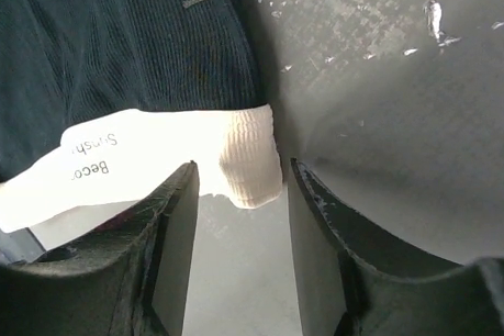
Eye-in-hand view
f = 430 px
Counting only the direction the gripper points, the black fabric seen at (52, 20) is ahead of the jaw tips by 0.09 m.
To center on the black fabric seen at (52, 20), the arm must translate left.
